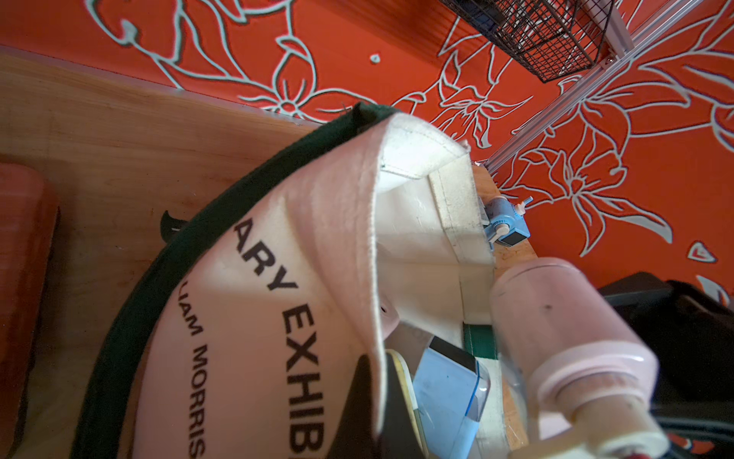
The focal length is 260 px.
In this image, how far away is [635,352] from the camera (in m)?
0.104

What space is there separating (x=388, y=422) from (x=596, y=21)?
734 mm

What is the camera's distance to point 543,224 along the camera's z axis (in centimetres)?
74.9

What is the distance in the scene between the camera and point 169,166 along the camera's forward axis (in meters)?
0.298

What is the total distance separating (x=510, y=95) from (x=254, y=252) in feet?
2.360

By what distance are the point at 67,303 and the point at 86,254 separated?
4.0 centimetres

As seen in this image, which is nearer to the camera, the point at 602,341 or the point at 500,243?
the point at 602,341

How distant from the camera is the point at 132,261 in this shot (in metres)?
0.237

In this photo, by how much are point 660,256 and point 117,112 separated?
0.989m

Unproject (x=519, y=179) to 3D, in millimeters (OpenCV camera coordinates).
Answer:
(463, -124, 802)

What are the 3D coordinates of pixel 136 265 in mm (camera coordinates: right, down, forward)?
(-218, 38, 238)

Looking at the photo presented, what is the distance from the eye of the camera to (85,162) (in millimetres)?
256

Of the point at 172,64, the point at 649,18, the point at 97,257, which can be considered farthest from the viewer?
the point at 649,18

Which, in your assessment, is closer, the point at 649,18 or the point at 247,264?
the point at 247,264

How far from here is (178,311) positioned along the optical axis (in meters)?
0.116

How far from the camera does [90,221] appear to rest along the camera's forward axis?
0.236 m

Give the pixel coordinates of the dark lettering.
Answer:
(304, 350)

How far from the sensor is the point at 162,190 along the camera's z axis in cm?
28.1
